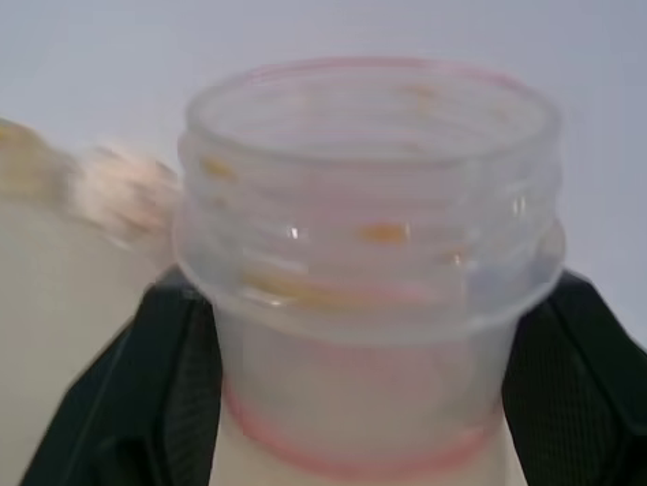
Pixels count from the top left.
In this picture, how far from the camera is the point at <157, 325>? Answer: 69 millimetres
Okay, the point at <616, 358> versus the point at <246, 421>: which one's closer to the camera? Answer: The point at <616, 358>
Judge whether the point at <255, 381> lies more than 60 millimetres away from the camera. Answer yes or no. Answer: Yes
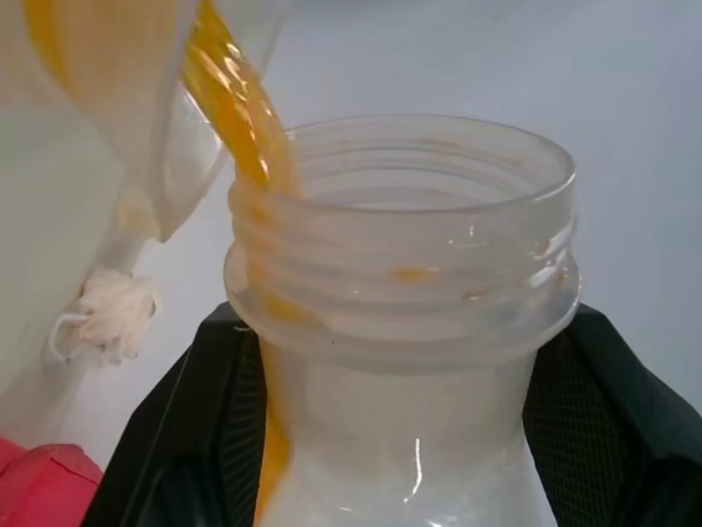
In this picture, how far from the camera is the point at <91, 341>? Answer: 500 millimetres
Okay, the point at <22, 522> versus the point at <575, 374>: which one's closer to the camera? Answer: The point at <575, 374>
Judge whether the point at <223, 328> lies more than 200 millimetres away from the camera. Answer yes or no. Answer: No
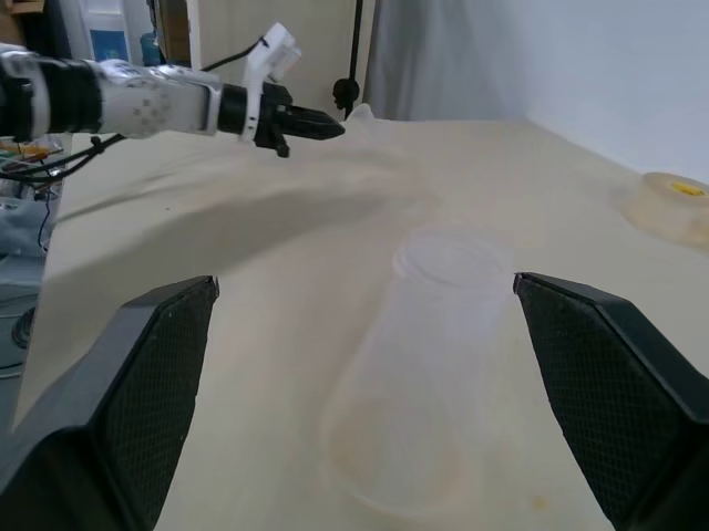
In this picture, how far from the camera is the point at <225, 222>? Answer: 437 millimetres
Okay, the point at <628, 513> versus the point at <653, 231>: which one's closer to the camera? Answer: The point at <628, 513>
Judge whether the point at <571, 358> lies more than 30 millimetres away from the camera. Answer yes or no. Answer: Yes
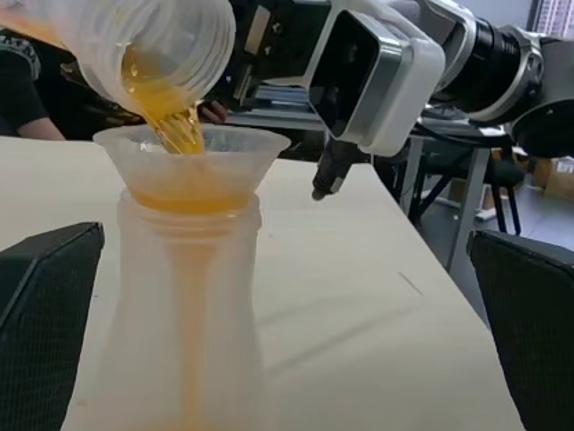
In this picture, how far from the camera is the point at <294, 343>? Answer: 342 millimetres
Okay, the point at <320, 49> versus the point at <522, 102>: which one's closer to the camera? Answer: The point at <320, 49>
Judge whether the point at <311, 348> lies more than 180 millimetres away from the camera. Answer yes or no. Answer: Yes
